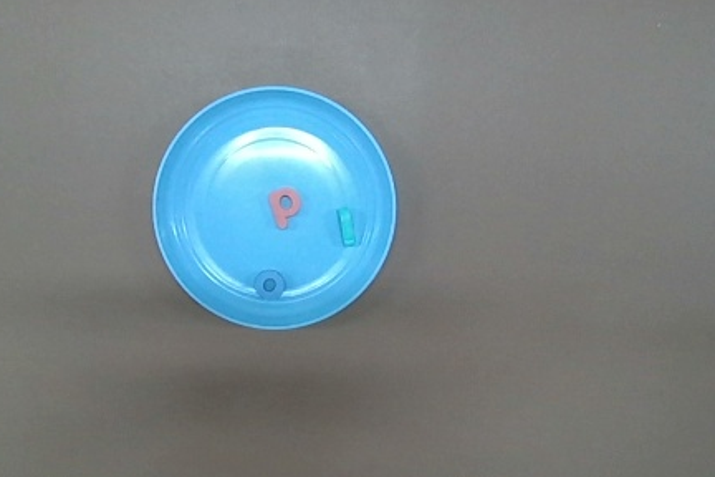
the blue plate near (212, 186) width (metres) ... 0.199
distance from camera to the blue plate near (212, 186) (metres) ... 0.538
